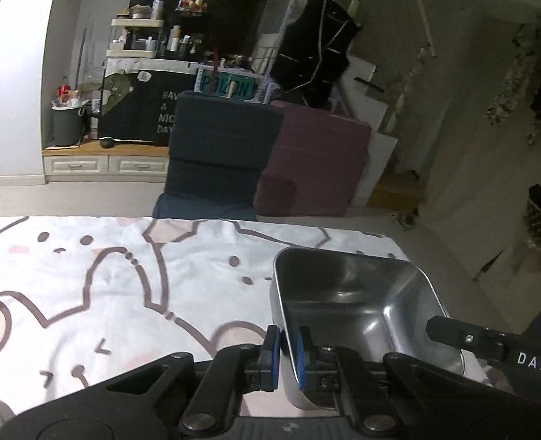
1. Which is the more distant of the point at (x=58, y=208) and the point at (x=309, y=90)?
The point at (x=309, y=90).
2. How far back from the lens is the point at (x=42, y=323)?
About 0.30 m.
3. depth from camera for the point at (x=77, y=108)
About 1.61 m.
